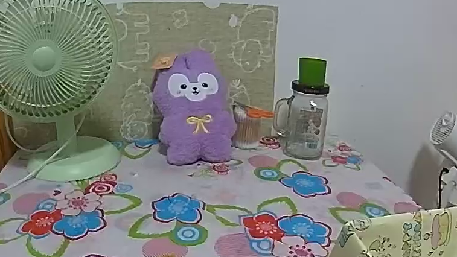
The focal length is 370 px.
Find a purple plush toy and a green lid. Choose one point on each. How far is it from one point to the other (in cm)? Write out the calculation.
Purple plush toy: pixel (189, 95), depth ≈ 65.3 cm
Green lid: pixel (310, 68), depth ≈ 62.0 cm
Difference in the image plane ≈ 22.3 cm
Depth difference = 65.3 - 62.0 = 3.3 cm
Distance = √(difference in the image plane² + depth difference²) = √(22.3² + 3.3²) = 22.5 cm
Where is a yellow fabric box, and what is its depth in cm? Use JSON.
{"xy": [407, 256], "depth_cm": 31.7}
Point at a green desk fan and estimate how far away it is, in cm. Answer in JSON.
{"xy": [45, 43], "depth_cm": 47.2}
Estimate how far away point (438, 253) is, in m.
0.323
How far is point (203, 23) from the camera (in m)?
0.701
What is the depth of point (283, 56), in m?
0.739
